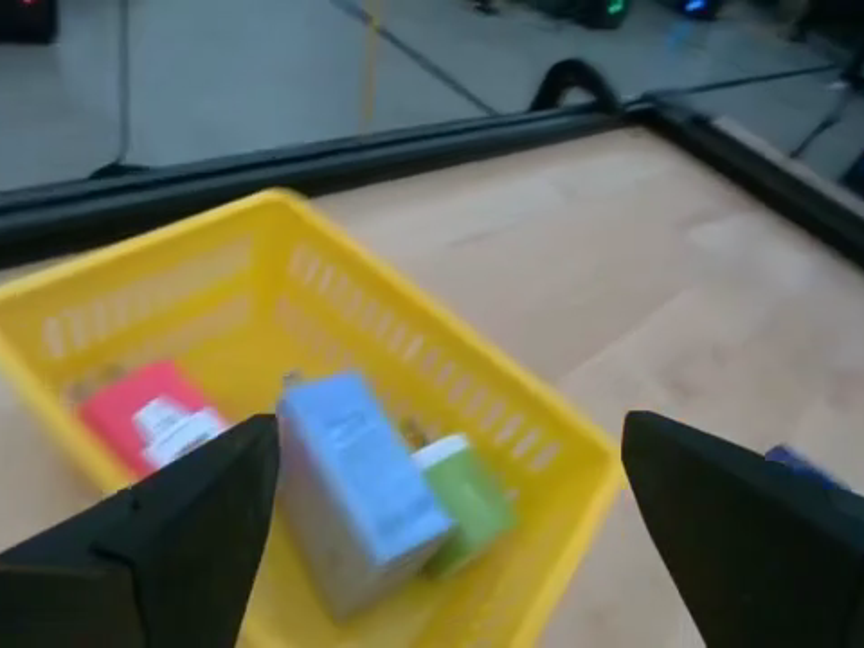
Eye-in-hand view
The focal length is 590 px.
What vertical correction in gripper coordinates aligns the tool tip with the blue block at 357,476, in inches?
1.4 in down

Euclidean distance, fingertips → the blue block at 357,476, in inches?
Approximately 2.2 in

